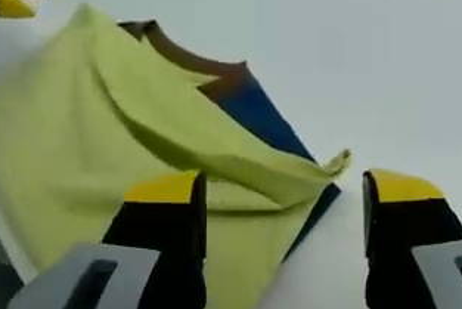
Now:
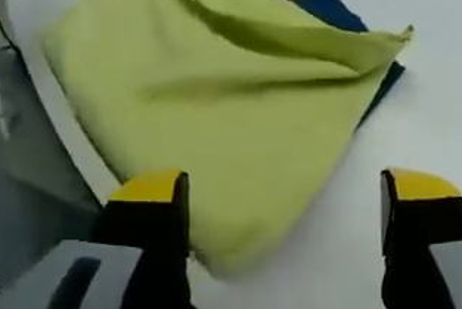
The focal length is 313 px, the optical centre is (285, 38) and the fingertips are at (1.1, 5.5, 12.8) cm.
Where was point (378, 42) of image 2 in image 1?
[303, 178]
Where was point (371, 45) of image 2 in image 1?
[295, 181]
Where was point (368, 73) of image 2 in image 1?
[293, 206]
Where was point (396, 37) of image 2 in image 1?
[325, 172]
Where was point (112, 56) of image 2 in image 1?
[35, 149]
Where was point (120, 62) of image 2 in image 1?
[42, 158]
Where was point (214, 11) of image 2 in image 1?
[131, 116]
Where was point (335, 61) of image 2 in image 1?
[258, 192]
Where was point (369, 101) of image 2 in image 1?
[296, 233]
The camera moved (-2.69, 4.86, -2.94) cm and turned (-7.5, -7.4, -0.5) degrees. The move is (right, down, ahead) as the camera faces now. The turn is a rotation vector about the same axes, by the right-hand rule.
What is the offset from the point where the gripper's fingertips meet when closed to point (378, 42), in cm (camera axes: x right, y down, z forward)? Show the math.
In image 1: (303, 178)
Lens distortion: too large to triangulate
Depth by eye ≈ 18.1 cm
Right of the camera ≈ 5.6 cm
Down from the camera ≈ 0.2 cm
From the fingertips = (right, down, depth) − fingertips = (5.6, 0.2, 18.1) − (1.1, 5.5, 12.8) = (4.5, -5.3, 5.3) cm
Between the fingers? no
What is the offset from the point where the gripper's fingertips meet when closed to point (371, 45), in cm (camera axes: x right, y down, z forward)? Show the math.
In image 1: (295, 181)
Lens distortion: too large to triangulate
Depth by eye ≈ 18.3 cm
Right of the camera = (x − centre x) × depth ÷ focal length = (371 − 285) × 18.3 ÷ 313 = 5.0 cm
Down from the camera = (y − centre y) × depth ÷ focal length = (45 − 38) × 18.3 ÷ 313 = 0.4 cm
From the fingertips = (right, down, depth) − fingertips = (5.0, 0.4, 18.3) − (1.1, 5.5, 12.8) = (3.9, -5.1, 5.5) cm
Between the fingers? no
